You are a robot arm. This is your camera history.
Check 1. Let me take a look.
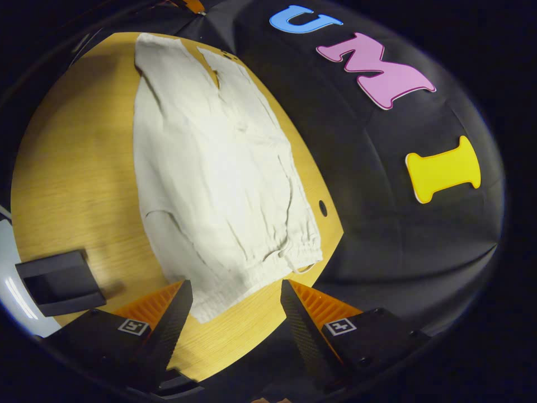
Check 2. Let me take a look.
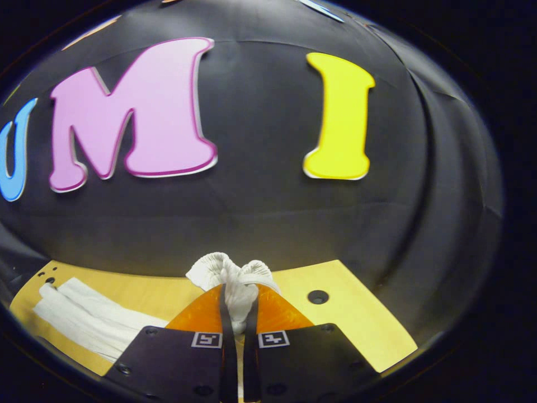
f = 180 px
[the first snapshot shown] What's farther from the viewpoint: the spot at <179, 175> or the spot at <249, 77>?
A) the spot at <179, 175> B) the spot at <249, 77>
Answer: B) the spot at <249, 77>
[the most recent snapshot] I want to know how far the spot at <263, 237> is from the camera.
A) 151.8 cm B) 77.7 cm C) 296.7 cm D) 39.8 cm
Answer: D) 39.8 cm
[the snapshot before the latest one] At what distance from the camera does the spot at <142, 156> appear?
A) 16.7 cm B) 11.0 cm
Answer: A) 16.7 cm
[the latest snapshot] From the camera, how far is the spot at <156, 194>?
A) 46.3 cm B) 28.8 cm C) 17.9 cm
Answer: B) 28.8 cm
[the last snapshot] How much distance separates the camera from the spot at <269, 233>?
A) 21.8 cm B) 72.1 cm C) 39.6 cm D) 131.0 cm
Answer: C) 39.6 cm
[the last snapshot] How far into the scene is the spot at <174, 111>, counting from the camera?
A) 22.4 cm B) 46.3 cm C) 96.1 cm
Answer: A) 22.4 cm
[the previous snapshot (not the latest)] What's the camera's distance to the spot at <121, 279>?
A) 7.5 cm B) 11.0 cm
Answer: B) 11.0 cm
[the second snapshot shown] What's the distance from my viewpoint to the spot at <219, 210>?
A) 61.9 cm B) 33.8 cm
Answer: B) 33.8 cm
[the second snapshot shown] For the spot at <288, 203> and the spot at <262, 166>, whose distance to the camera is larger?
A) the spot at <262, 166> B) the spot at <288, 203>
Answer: B) the spot at <288, 203>
